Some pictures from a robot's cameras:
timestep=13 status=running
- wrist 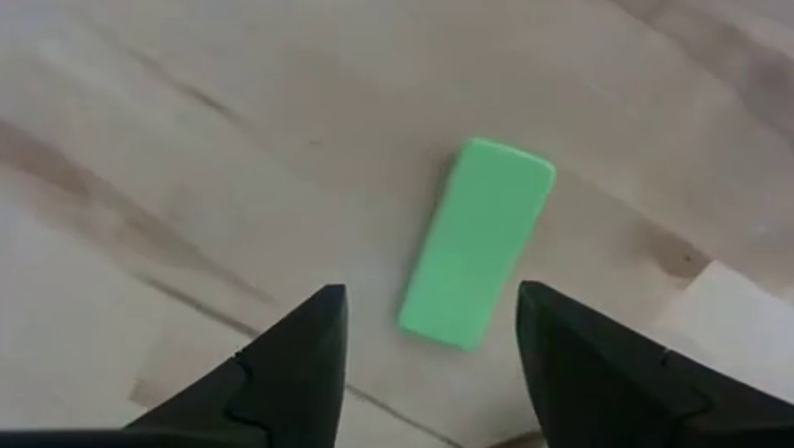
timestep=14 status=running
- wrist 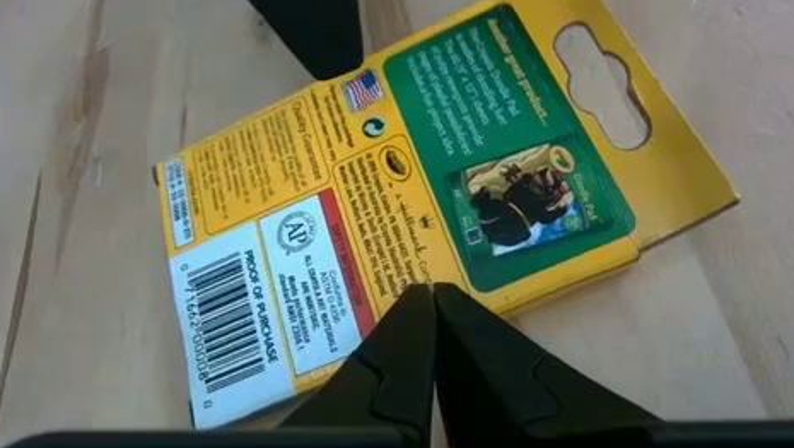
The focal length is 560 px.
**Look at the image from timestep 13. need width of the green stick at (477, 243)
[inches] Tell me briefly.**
0.9 inches or so.

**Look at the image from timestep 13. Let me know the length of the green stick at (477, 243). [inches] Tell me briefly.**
I'd put the green stick at (477, 243) at 2.0 inches.

